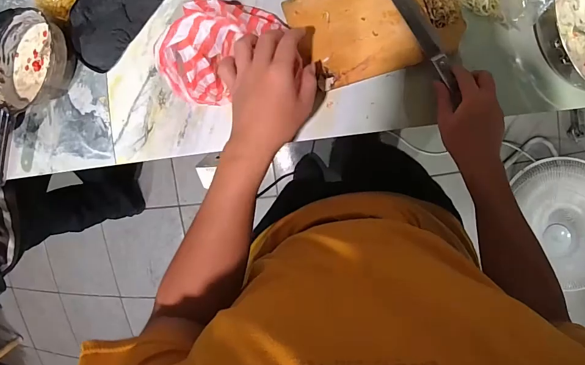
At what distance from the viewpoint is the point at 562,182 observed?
982 millimetres

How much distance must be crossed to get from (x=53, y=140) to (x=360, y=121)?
1.596 ft

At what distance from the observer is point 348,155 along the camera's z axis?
1.32m

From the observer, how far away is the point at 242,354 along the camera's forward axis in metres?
0.23

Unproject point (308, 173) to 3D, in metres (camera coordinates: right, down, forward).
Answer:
(0.062, -0.036, 1.443)

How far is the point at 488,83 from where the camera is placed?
0.41 m

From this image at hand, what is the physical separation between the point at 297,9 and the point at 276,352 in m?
0.41

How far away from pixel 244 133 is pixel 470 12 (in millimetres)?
358

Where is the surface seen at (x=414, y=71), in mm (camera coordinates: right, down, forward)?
(161, -145, 463)

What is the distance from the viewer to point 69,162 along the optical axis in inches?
20.90

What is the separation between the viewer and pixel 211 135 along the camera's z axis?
505 millimetres

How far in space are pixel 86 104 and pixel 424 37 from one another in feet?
1.66

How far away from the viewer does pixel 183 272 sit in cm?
37.5

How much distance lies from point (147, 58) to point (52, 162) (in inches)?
9.67

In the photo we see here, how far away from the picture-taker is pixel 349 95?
478 millimetres

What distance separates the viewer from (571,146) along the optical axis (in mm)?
1303

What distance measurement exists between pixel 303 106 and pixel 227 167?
0.10 metres

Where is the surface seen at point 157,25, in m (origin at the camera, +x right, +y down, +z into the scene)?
(-0.197, -0.220, 0.481)

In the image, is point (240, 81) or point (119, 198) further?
point (119, 198)
